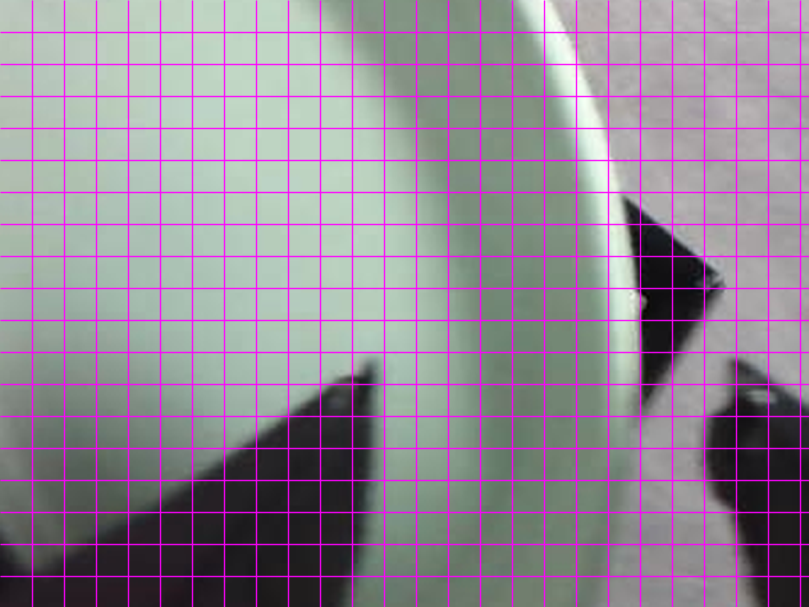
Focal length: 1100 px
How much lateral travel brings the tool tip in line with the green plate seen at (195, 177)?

7.3cm left to line up with the green plate seen at (195, 177).

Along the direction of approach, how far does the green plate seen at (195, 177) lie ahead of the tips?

Approx. 9.7cm.

